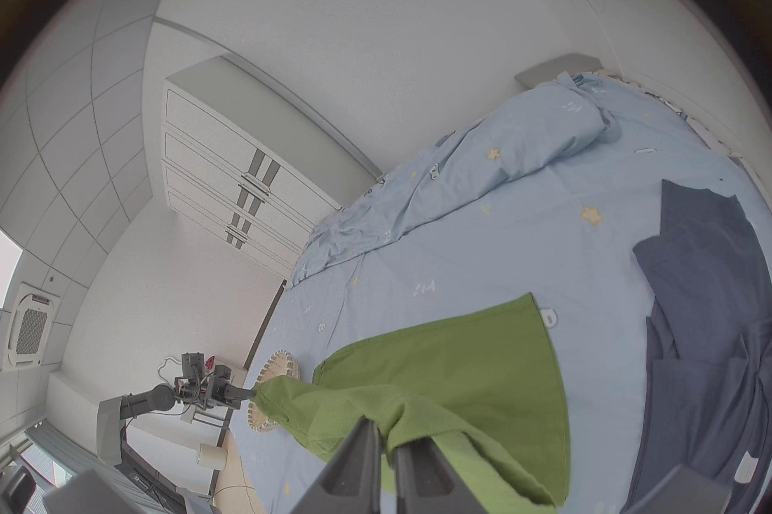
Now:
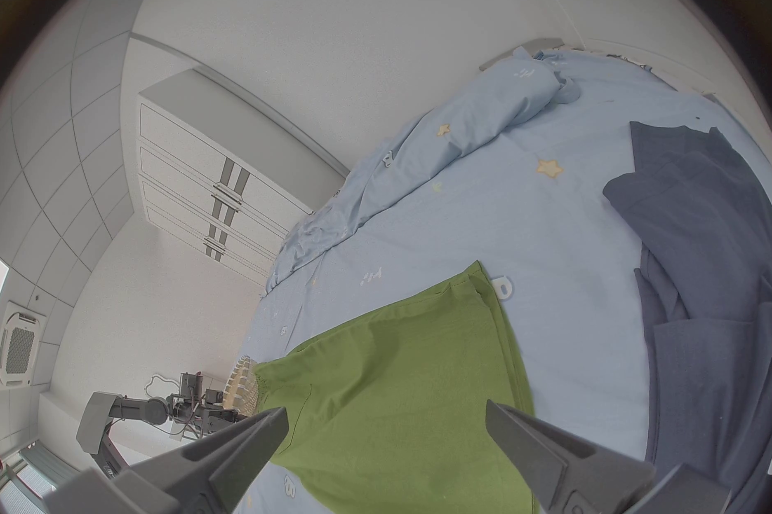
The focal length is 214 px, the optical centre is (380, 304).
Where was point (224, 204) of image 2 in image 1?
[250, 194]
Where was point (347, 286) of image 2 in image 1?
[396, 293]
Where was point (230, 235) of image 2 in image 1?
[253, 225]
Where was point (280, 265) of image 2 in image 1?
[311, 260]
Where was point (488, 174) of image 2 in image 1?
[537, 207]
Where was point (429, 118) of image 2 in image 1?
[476, 135]
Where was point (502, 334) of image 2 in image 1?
[548, 355]
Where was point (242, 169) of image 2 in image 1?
[273, 161]
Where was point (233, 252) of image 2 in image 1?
[255, 241]
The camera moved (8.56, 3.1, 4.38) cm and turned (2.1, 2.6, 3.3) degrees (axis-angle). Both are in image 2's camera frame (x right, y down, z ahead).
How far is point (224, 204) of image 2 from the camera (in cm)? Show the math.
In image 1: (250, 194)
Lens distortion: too large to triangulate
Depth by eye ≈ 128.8 cm
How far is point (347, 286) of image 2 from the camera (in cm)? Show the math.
In image 1: (396, 293)
Lens distortion: small
With the camera's turn undone = (396, 293) rotated by (-2.1, -2.6, -3.3) degrees = (386, 300)
Shift in x = 386 − 347 = 39 px
Pixels from centre = 386 − 380 = 6 px
Depth = (focal length × move right − pixels from centre × move ahead) ÷ shift = (214 × 8.56 − 6 × 4.38) ÷ 39 = (1831.84 − 26.28) ÷ 39 = 1805.56 ÷ 39 = 46.3 cm
